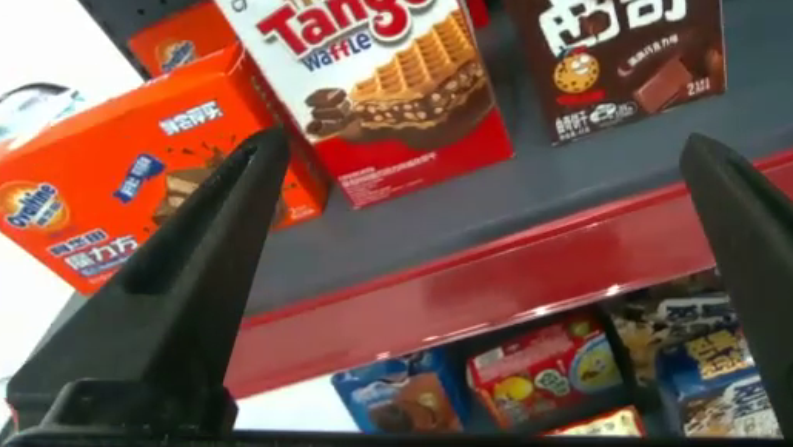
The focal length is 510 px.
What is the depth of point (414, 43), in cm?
23.2
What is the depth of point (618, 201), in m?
0.230
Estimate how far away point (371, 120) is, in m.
0.256
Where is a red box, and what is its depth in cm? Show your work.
Position in the image: (532, 376)
Opposite edges: (479, 397), (608, 345)
Apparent size = √((608 − 479)² + (397 − 345)²) = 139 px
True size ≈ 15.7 cm
Distance = focal length × true size ÷ apparent size = 510 × 15.7 ÷ 139 = 57.6 cm
